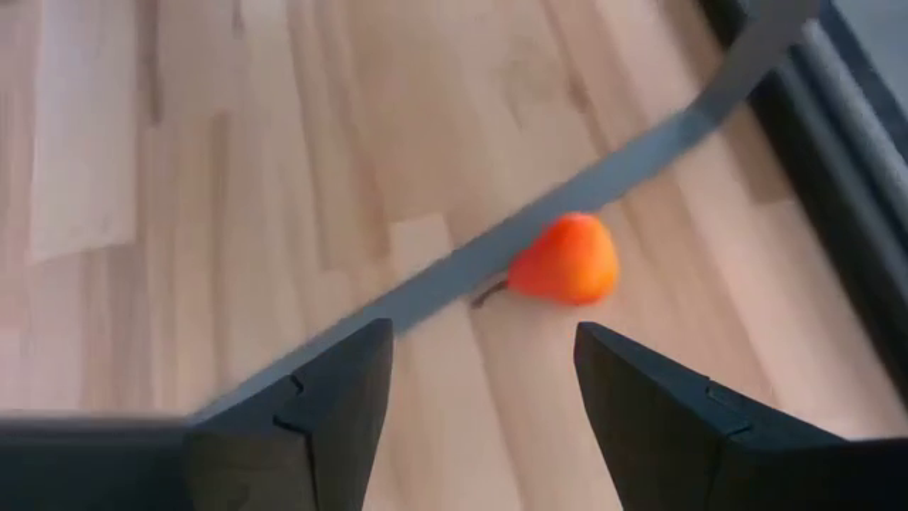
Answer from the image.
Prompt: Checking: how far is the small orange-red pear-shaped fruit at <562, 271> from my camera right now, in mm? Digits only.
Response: 148

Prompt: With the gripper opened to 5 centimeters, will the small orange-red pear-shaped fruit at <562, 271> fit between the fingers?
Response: yes

